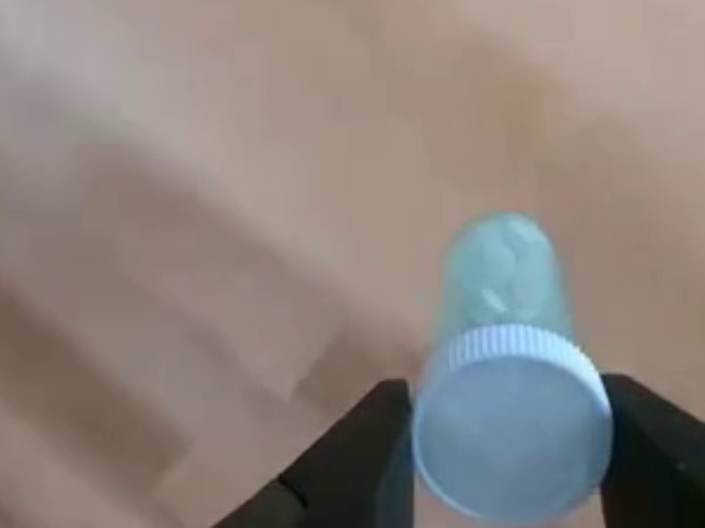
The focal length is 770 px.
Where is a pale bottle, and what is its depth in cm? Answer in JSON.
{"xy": [500, 384], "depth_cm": 9.5}
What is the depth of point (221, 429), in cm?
34.0
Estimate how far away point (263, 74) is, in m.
0.347
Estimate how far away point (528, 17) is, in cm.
20.1
